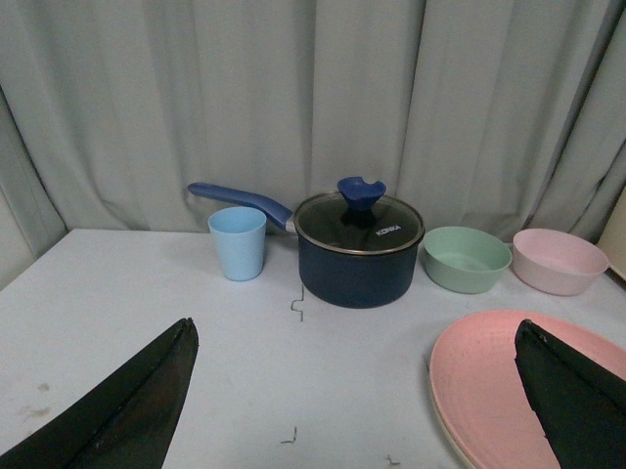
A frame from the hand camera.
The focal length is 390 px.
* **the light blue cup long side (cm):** 10.3
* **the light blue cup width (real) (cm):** 6.3
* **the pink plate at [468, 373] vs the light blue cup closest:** pink plate
